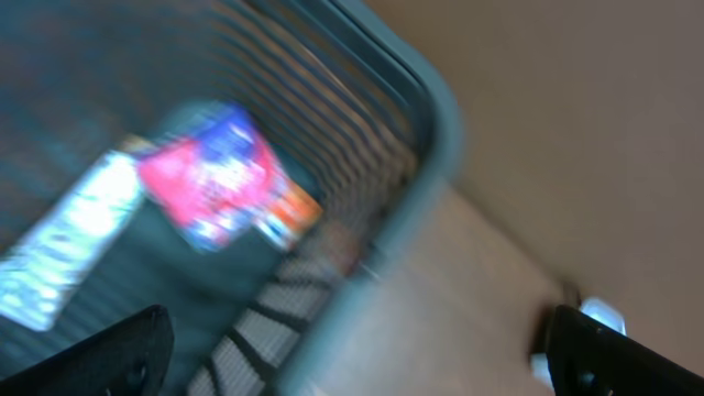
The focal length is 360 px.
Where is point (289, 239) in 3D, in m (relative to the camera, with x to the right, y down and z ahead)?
(-0.080, 0.050, 0.447)

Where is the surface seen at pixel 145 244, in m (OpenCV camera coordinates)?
(-0.241, 0.052, 0.410)

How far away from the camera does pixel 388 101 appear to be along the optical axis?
30.1 cm

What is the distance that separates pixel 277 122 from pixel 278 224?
12.5cm

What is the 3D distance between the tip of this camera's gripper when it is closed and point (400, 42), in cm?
23.9

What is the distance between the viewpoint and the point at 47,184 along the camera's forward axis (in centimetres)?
35.4

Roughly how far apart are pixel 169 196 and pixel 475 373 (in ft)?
1.637

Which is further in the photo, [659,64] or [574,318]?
[659,64]

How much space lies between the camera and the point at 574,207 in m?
0.507

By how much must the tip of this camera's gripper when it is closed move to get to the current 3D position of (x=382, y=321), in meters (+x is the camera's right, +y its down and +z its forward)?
(0.042, 0.144, 0.422)

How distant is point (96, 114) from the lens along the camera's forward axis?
0.350 m

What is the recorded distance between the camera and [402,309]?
53.3cm

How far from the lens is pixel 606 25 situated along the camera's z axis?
32.8 centimetres

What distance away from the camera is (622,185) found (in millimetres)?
436

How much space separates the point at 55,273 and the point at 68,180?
3.79 inches

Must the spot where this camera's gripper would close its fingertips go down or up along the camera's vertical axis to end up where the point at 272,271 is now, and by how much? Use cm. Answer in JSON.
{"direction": "down", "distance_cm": 5.5}

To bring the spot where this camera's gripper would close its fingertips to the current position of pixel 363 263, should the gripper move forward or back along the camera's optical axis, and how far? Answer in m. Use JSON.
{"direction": "forward", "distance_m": 0.130}

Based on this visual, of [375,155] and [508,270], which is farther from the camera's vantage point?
[508,270]

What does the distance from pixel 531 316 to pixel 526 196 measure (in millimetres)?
220

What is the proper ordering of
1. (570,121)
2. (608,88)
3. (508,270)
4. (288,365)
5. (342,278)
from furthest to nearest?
1. (508,270)
2. (570,121)
3. (608,88)
4. (342,278)
5. (288,365)

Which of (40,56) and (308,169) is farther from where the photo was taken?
(308,169)

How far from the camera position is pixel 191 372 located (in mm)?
394

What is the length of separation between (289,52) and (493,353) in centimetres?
53.1

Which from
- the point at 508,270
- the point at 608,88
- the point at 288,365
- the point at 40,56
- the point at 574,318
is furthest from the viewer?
the point at 508,270

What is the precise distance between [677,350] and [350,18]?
0.762 meters

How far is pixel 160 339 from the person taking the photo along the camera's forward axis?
86mm

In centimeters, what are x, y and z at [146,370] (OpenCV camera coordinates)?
(-4.9, 4.0, 8.3)
